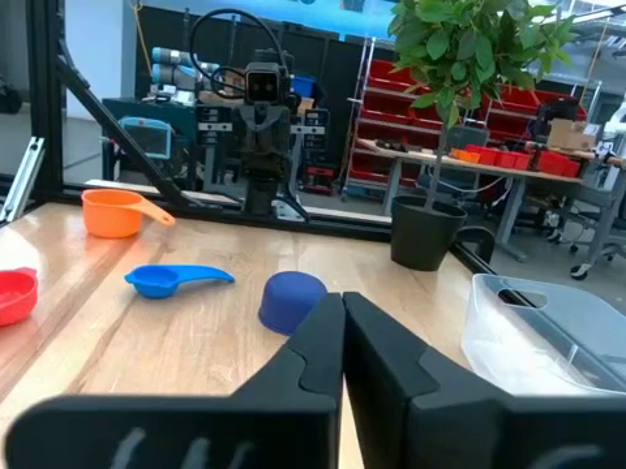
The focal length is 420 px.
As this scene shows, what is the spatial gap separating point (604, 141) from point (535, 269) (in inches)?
40.48

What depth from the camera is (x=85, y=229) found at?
591mm

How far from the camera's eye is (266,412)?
0.035 metres

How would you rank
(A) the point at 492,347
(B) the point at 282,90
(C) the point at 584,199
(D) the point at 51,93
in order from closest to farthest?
1. (A) the point at 492,347
2. (B) the point at 282,90
3. (D) the point at 51,93
4. (C) the point at 584,199

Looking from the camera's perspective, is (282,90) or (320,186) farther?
(320,186)

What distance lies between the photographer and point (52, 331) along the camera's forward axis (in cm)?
36.6

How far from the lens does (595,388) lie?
0.420 meters

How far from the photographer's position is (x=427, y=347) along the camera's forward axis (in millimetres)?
75

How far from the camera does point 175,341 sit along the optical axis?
1.258ft

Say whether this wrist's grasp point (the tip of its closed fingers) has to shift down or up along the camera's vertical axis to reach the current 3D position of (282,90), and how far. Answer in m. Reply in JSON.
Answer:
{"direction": "up", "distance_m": 0.215}

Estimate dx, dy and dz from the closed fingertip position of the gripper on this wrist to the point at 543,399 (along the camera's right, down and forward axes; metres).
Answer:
(0.013, -0.005, -0.073)

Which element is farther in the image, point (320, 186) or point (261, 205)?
point (320, 186)

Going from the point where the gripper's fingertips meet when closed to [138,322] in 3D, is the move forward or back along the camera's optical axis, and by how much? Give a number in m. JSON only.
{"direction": "forward", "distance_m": 0.293}

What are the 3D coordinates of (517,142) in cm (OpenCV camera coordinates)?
(167.8, -75.8, 353.8)

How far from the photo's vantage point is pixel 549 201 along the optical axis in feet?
12.179

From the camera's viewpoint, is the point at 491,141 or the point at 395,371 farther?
the point at 491,141

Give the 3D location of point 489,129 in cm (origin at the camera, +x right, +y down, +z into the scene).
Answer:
(175.2, -104.4, 426.5)

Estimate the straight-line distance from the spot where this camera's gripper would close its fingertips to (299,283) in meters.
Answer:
0.333

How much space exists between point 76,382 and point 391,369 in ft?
1.075

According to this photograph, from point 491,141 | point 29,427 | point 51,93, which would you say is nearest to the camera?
point 29,427

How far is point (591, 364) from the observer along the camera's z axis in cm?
44.3

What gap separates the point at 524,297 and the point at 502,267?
2.962m

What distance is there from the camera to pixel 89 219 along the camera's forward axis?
57.0 cm

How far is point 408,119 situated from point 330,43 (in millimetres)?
992

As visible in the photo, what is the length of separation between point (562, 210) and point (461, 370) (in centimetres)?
410.3

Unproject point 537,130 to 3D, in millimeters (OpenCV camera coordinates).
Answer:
(1960, -905, 3750)

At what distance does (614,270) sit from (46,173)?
13.625 ft
